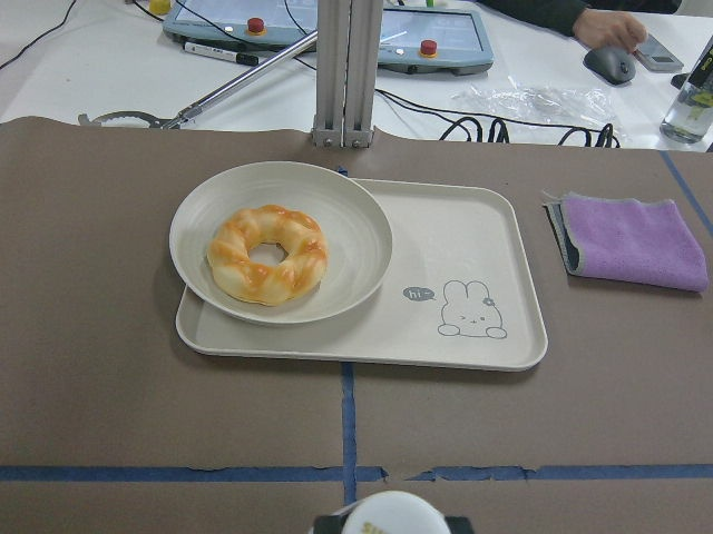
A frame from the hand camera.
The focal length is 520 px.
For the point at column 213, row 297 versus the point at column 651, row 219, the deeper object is the point at column 651, row 219.
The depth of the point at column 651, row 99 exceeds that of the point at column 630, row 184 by 13.4 inches.
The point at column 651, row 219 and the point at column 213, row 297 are 17.6 inches apart.
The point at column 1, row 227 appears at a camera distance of 19.2 inches.
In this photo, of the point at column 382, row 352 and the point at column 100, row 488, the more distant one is the point at column 382, row 352.
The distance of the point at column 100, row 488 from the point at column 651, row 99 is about 40.6 inches.
